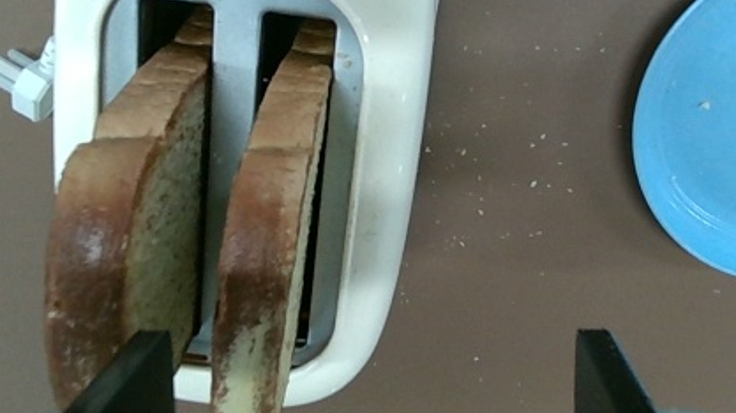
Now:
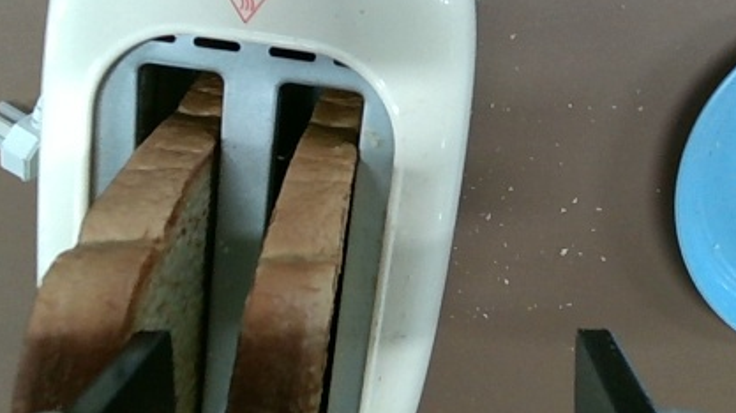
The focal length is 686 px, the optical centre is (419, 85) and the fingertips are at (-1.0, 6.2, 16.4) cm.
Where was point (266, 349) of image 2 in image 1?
[250, 214]
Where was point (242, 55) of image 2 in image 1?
out of view
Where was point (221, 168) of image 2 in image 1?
[213, 88]
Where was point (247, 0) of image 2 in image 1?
out of view
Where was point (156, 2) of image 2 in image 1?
out of view
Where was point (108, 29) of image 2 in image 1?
out of view
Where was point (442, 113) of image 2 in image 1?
[406, 35]
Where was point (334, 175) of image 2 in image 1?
[310, 88]
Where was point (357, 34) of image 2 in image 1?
out of view
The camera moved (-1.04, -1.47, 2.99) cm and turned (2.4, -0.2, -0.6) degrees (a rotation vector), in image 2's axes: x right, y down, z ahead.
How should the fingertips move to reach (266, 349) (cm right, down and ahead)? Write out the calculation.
Match in image 1: (250, 214)
Lens distortion: small
Without the rotation = (250, 214) rotated by (-2.4, 0.2, 0.6) degrees = (250, 242)
Shift in y = 242 - 349 = -107 px
Pixels from centre = 242 - 85 = 157 px
Depth = (focal length * move down - pixels from centre * move ahead) / shift = (686 * (-1.47) - 157 * 2.99) / (-107) = (-1008.42 - 469.43) / (-107) = -1477.85 / (-107) = 13.8 cm
Right of the camera = (x - centre x) * depth / focal length = (266 - 419) * 13.8 / 686 = -3.1 cm
Down from the camera = (y - centre y) * depth / focal length = (349 - 85) * 13.8 / 686 = 5.3 cm
From the fingertips = (right, down, depth) - fingertips = (-3.1, 5.3, 13.8) - (-1.0, 6.2, 16.4) = (-2.1, -0.9, -2.6) cm
Is that point where the fingertips would close? maybe
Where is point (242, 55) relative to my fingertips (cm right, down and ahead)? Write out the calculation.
Match in image 1: out of view, so can't triangulate
Estimated depth ~ 19.8 cm
Right of the camera = (x - centre x) * depth / focal length = (242 - 419) * 19.8 / 686 = -5.1 cm
Down from the camera = (y - centre y) * depth / focal length = (55 - 85) * 19.8 / 686 = -0.9 cm
From the fingertips = (right, down, depth) - fingertips = (-5.1, -0.9, 19.8) - (-1.0, 6.2, 16.4) = (-4.1, -7.1, 3.4) cm
Is that point where the fingertips would close? no
